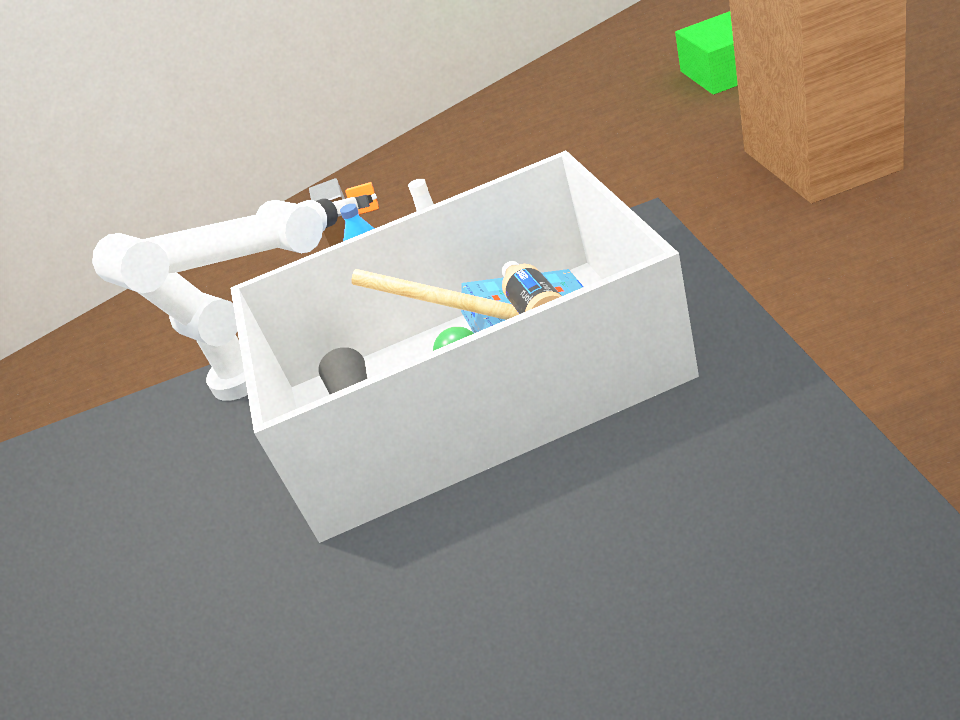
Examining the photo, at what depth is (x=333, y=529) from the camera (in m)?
1.260

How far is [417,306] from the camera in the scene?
1563 mm

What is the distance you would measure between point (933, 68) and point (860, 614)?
3.494 meters

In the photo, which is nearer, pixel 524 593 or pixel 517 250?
pixel 524 593

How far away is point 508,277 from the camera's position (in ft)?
4.343

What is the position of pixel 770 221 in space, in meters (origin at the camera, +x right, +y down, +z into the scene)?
(1.045, -0.498, 3.216)

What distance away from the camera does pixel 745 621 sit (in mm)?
993

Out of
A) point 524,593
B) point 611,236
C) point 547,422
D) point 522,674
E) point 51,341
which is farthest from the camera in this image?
point 51,341

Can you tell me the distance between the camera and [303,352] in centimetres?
154.3

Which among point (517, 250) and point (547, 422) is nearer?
point (547, 422)

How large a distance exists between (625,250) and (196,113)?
3.276m

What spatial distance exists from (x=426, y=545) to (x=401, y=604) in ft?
0.309

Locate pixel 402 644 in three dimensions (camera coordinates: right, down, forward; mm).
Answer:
(-95, 348, 1095)

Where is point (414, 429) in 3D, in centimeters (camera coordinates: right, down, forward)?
(-8.9, 9.4, 120.9)

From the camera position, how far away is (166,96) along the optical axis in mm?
3997

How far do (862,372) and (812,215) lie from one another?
855 millimetres

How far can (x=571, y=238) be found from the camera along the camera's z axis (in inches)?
62.36

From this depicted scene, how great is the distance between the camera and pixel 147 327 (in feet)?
12.725

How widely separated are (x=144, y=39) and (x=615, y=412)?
3.369 meters

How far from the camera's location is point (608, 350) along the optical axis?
48.72 inches

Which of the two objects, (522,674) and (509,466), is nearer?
(522,674)

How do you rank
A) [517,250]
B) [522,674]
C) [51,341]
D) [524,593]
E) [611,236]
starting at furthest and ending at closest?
1. [51,341]
2. [517,250]
3. [611,236]
4. [524,593]
5. [522,674]

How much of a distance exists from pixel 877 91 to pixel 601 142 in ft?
4.261
